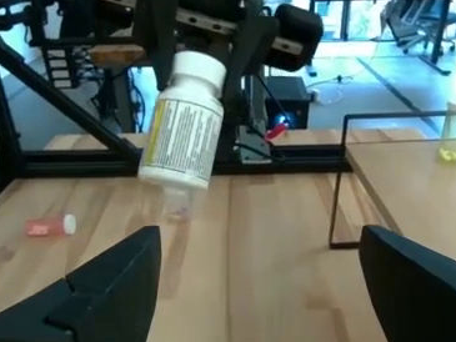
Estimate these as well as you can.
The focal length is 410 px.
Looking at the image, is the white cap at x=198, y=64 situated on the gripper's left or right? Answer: Left, no doubt.
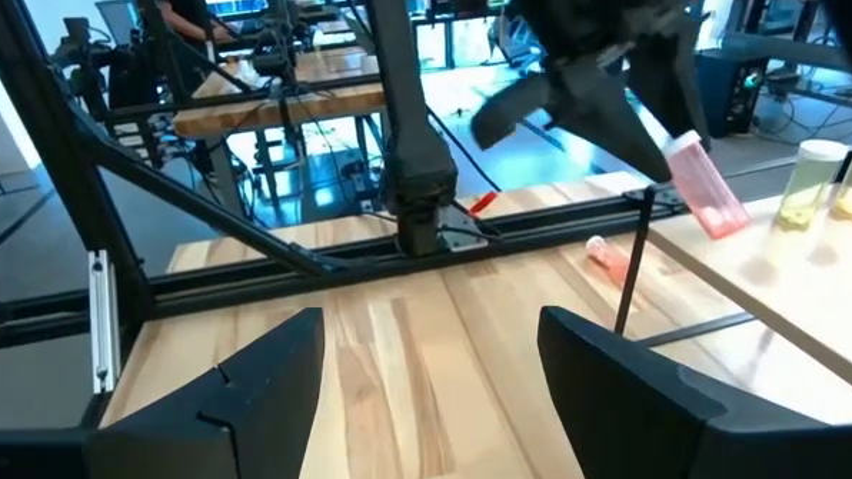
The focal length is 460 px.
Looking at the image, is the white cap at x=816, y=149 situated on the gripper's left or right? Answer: Right, no doubt.
